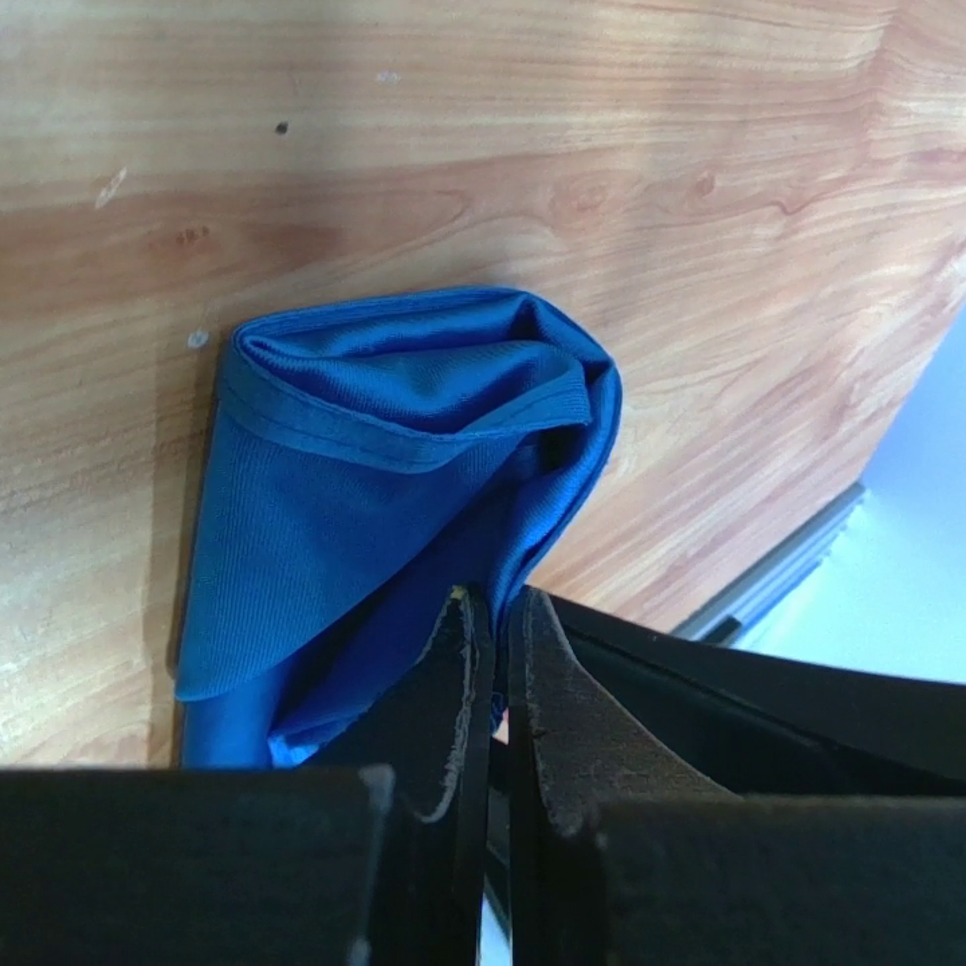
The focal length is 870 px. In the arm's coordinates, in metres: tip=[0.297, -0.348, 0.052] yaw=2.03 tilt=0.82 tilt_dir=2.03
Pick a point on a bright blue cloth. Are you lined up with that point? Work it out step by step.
Bright blue cloth: pixel (419, 407)
Spot straight below the gripper: (448, 559)
Gap right in the image ≈ 0.004 m
Gap up in the image ≈ 0.030 m
Image right, in the arm's axes = (cos(yaw), sin(yaw)) = (cos(2.03), sin(2.03)) = (-0.443, 0.896)
Image up, in the arm's axes = (-sin(yaw), cos(yaw)) = (-0.896, -0.443)
Move = gap right * image right + gap up * image up = 0.004 * (-0.443, 0.896) + 0.030 * (-0.896, -0.443) = (-0.029, -0.010) m
Goal = tip + move = (0.297, -0.348) + (-0.029, -0.010) = (0.268, -0.358) m
Length of the move = sqrt((-0.029)^2 + (-0.010)^2) = 0.031 m
Lined up (within 0.02 m)? 0.031 >= 0.02, so no
